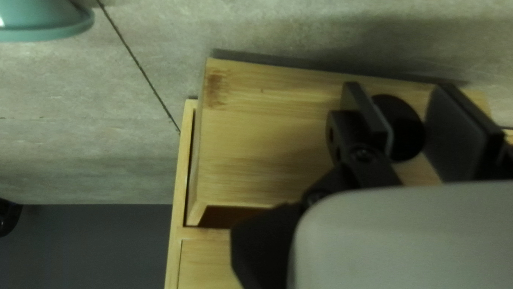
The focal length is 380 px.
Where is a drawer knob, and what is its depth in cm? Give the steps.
Pixel: (402, 129)
Endpoints: (393, 96), (411, 158)
Size in the image = √((411 - 393)² + (158 - 96)²) = 65 px
Actual size ≈ 2.8 cm
Distance from the camera = focal length × actual size / size in the image = 380 × 2.8 / 65 = 16.4 cm
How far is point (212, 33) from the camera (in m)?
0.184
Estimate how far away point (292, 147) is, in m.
0.172
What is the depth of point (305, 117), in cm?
18.1
